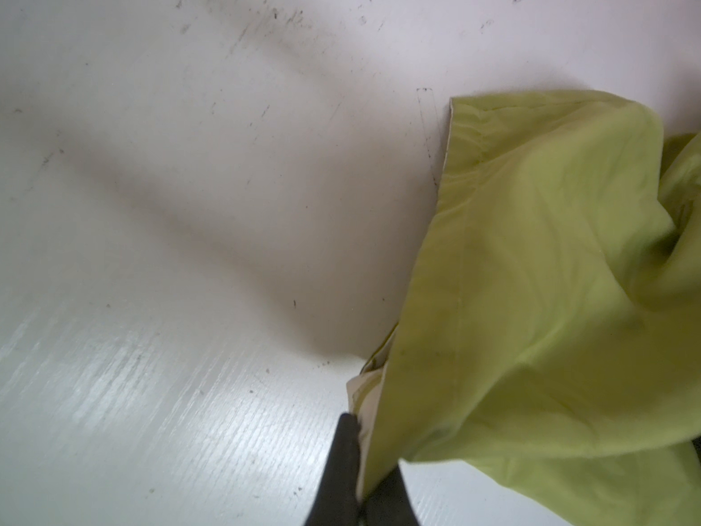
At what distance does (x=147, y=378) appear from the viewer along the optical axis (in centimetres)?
13.7

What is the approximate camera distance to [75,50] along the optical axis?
129 mm

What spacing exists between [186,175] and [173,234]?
0.026m

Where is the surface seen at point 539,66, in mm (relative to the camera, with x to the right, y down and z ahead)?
(144, -140, 221)

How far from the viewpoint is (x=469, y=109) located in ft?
0.646

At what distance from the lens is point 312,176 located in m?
0.162

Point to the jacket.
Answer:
(561, 295)

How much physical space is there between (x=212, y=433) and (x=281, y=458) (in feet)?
0.122

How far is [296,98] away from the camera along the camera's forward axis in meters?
0.159

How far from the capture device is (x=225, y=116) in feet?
0.485

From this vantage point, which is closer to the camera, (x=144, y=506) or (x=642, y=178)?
(x=144, y=506)

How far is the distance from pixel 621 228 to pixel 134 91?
319 mm

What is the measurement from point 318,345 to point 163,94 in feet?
0.440

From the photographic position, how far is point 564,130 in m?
0.195

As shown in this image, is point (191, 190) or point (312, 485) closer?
point (191, 190)

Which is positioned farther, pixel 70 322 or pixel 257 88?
pixel 257 88

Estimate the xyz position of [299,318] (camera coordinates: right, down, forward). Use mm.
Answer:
(-26, 27, 160)

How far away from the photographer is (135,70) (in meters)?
0.136
